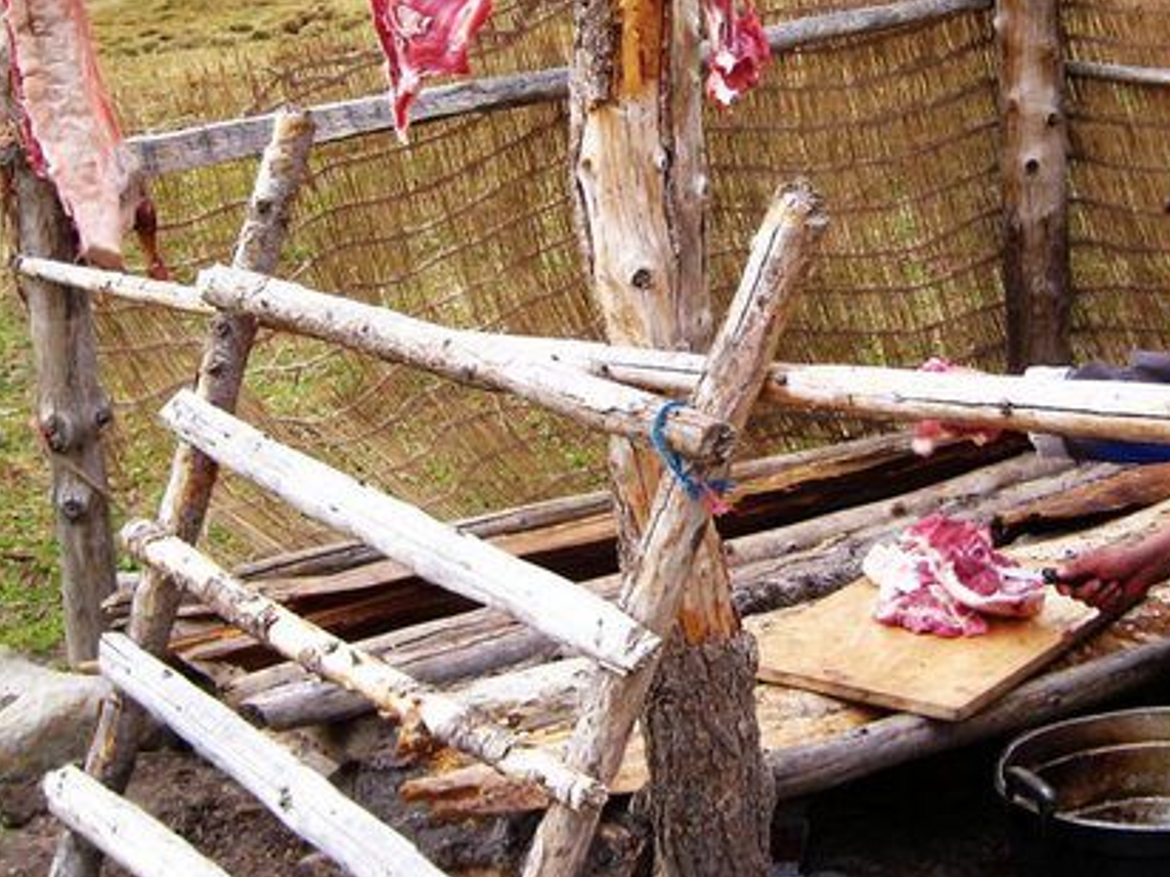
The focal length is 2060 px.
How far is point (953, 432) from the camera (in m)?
3.543
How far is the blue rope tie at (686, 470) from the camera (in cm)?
322.7
